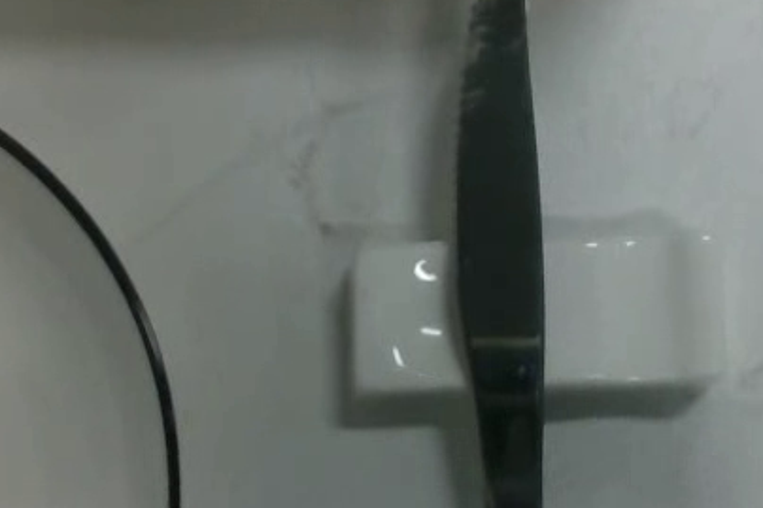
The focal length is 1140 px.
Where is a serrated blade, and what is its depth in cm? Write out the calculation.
Location: (497, 246)
Edges: (464, 332), (543, 330)
Size in pixels = √((543 - 464)² + (332 - 330)²) = 79 px
Actual size ≈ 1.5 cm
Depth = focal length × actual size / size in pixels = 1140 × 1.5 / 79 = 21.6 cm
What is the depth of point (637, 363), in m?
0.219
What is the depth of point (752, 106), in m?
0.239
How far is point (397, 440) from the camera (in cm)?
23.8
